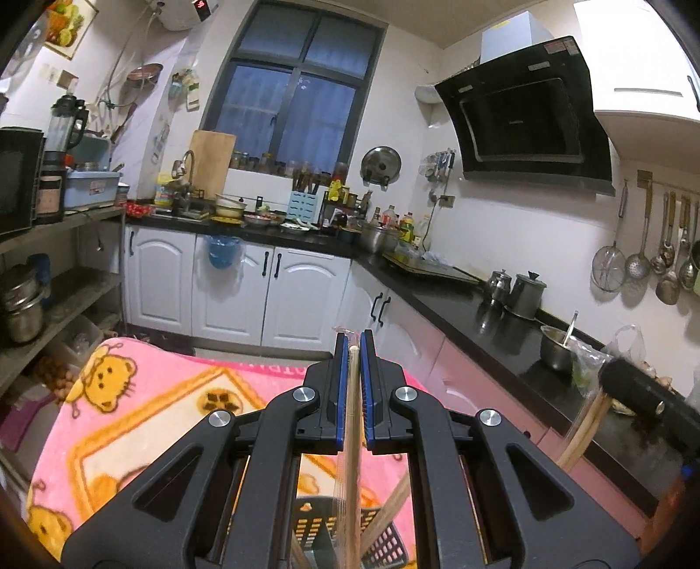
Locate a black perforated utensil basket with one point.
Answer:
(389, 547)

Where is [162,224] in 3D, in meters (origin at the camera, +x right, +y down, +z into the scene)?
(-0.933, -0.267, 1.089)

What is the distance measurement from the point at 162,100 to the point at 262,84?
2.603ft

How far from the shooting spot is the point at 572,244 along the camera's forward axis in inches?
30.98

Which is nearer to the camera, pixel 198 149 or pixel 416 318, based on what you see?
pixel 416 318

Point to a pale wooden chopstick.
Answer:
(351,460)

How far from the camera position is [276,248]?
51.46 inches

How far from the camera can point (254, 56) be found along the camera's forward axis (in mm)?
1441

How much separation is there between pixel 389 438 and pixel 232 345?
5.050ft

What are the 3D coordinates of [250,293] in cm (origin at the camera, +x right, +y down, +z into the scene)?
(-51.7, 8.0, 133.8)

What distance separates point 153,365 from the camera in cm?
43.8

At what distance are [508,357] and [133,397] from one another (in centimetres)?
77.0

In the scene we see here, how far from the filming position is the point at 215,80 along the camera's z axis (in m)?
1.342

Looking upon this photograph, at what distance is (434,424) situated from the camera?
64 mm

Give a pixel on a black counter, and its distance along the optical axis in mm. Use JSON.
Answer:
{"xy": [481, 315], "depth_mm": 781}

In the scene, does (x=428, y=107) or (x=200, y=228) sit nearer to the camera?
(x=200, y=228)

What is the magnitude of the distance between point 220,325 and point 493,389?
1.333 metres

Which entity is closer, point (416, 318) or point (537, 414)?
point (537, 414)

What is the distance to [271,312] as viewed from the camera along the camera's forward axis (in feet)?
4.611

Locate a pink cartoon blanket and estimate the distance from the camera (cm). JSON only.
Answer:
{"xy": [144, 420], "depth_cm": 30.9}

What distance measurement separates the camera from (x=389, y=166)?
6.011ft
